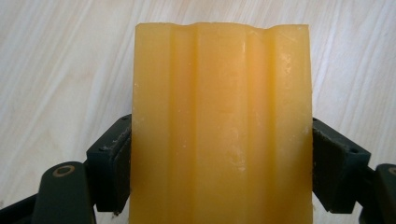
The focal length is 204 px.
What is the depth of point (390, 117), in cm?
13.4
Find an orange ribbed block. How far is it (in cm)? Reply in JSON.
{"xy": [220, 126], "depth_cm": 7.2}
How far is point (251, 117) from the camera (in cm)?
7.3
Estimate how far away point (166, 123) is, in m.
0.073
